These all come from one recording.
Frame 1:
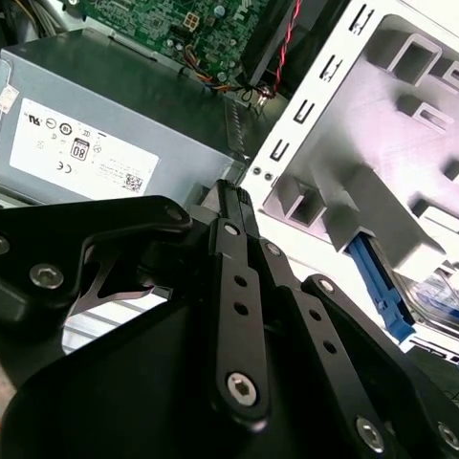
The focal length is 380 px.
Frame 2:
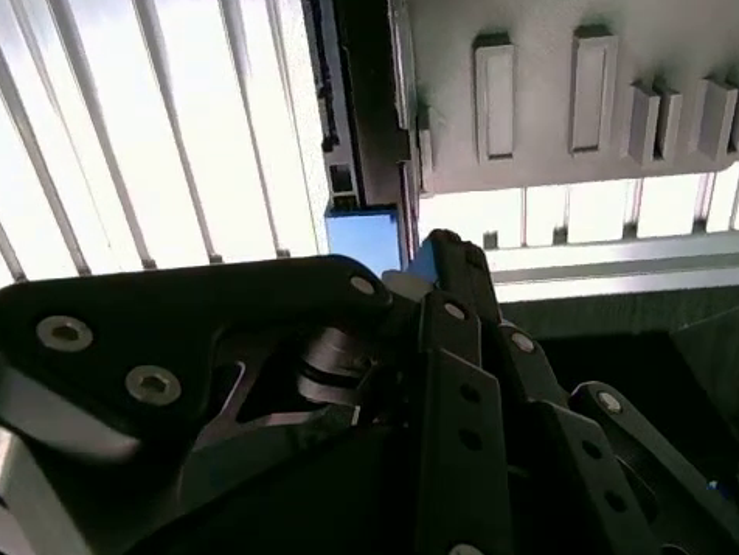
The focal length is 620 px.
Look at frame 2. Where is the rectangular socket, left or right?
right
